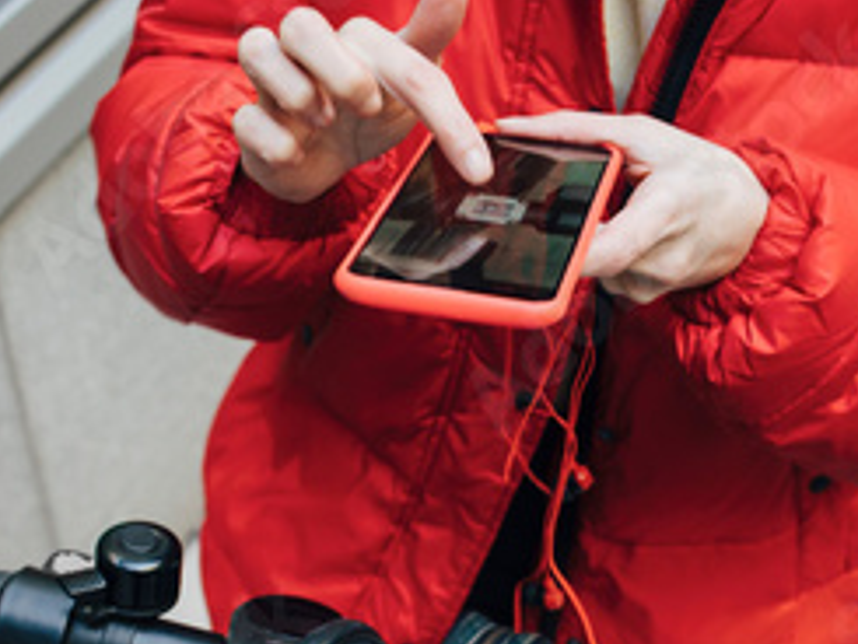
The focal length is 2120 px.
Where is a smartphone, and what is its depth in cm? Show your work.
Location: (485, 232)
Edges: (337, 288), (618, 176)
Apparent size = √((618 − 337)² + (288 − 176)²) = 302 px
Physical size ≈ 12.8 cm
Distance = focal length × physical size ÷ apparent size = 2120 × 12.8 ÷ 302 = 89.9 cm
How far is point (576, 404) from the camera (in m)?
1.095
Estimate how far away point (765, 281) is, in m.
0.957
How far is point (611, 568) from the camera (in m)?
1.174
